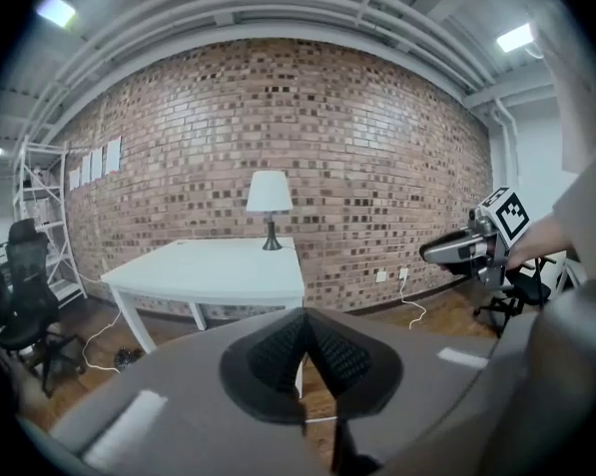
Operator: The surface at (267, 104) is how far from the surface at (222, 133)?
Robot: 34.5 cm
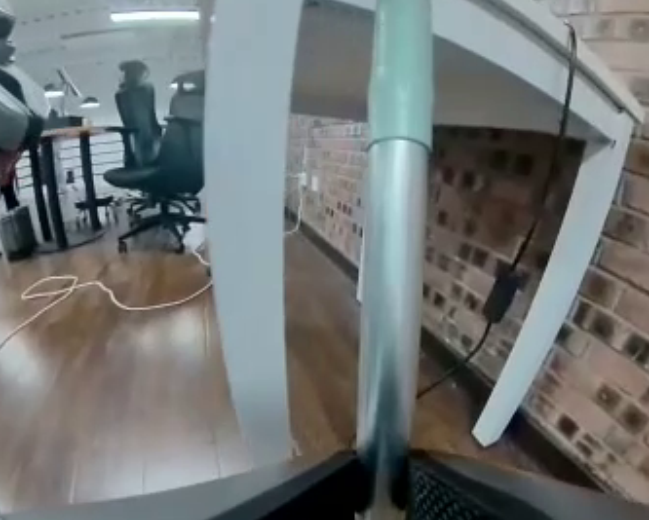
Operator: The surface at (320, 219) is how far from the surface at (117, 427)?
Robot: 144.4 cm
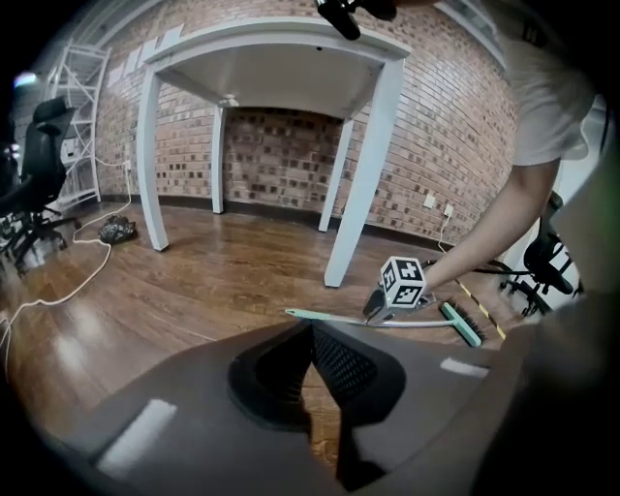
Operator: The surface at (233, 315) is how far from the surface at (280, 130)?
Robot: 94.4 cm
